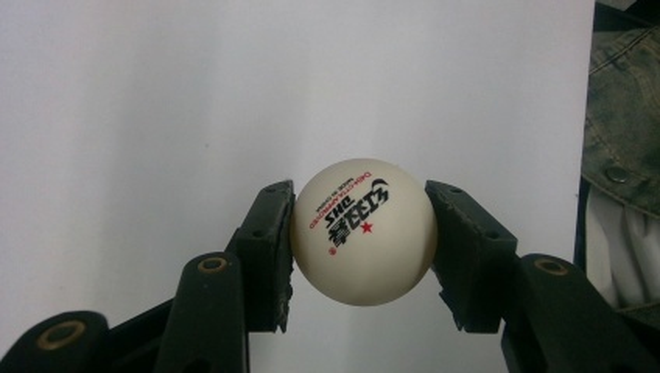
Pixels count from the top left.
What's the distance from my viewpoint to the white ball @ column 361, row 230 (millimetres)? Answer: 67 millimetres
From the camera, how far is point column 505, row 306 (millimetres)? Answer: 71 millimetres
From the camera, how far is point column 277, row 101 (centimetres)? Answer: 22.6 centimetres
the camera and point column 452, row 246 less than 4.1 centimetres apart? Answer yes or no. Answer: no
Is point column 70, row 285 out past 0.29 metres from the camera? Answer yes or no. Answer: no
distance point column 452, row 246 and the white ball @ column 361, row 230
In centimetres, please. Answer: 2.6 centimetres
